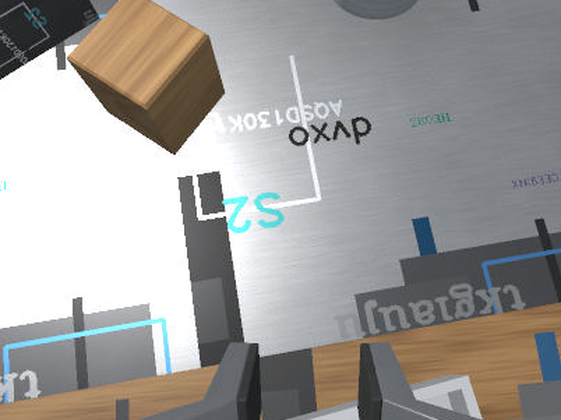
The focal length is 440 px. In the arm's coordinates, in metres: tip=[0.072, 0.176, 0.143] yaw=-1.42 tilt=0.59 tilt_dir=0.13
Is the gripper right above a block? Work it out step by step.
Block: pixel (150, 70)
Going straight down, the gripper lands at: (307, 374)
Gap right in the image ≈ -0.058 m
Gap up in the image ≈ 0.107 m
Image right, in the arm's axes = (cos(yaw), sin(yaw)) = (cos(-1.42), sin(-1.42)) = (0.150, -0.989)
Image up, in the arm's axes = (-sin(yaw), cos(yaw)) = (0.989, 0.150)
Move = gap right × image right + gap up × image up = -0.058 × (0.150, -0.989) + 0.107 × (0.989, 0.150) = (0.097, 0.073) m
Goal = tip + move = (0.072, 0.176) + (0.097, 0.073) = (0.169, 0.249) m
Length of the move = √(0.097² + 0.073²) = 0.121 m
Lined up (within 0.02 m)? 0.121 ≥ 0.02, so no
